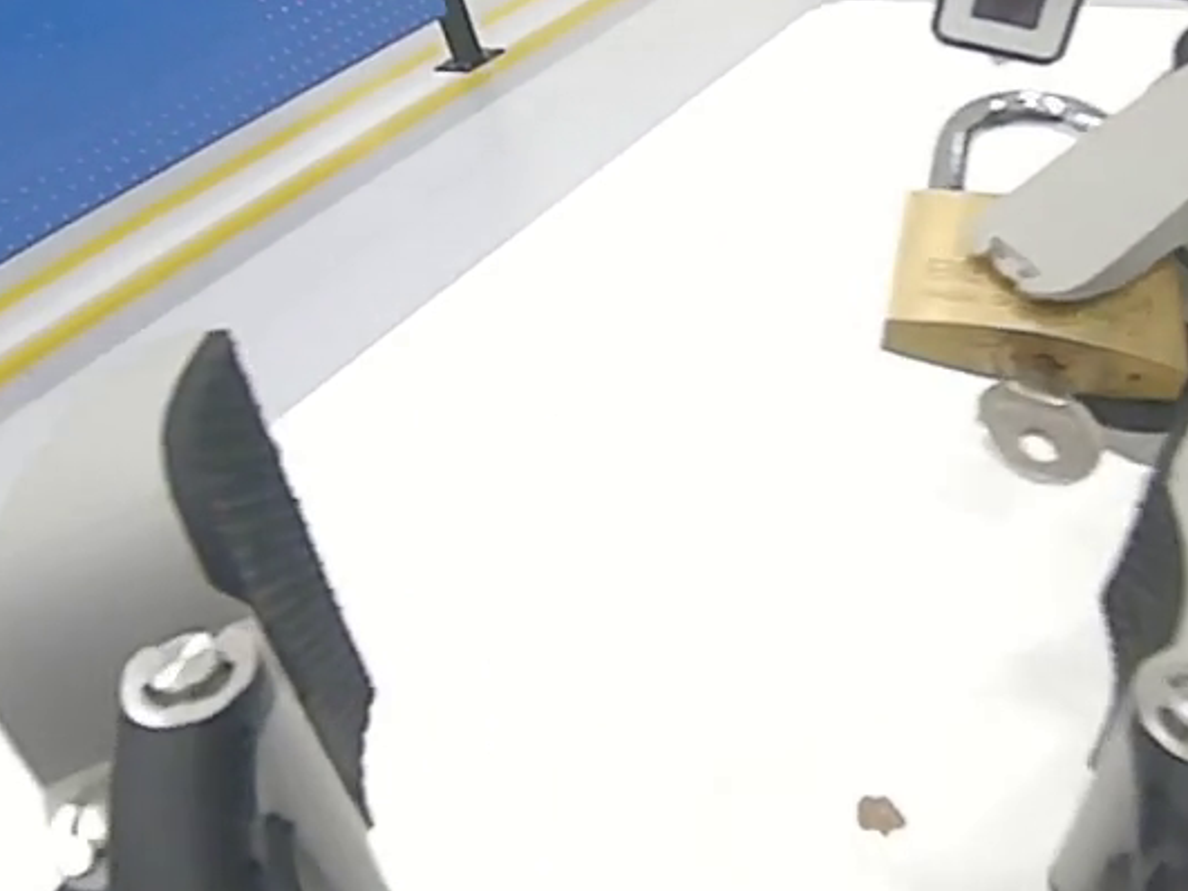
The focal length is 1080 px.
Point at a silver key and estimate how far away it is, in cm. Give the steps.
Position in the image: (1045, 430)
Edge pixels: (979, 421), (1102, 456)
Size in pixels = √((1102 - 979)² + (456 - 421)²) = 128 px
Actual size ≈ 1.9 cm
Distance = focal length × actual size / size in pixels = 1080 × 1.9 / 128 = 16.0 cm
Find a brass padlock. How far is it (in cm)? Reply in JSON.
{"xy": [1034, 307], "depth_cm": 15.9}
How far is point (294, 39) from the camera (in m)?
2.261
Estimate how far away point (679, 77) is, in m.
2.369
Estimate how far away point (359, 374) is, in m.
0.529
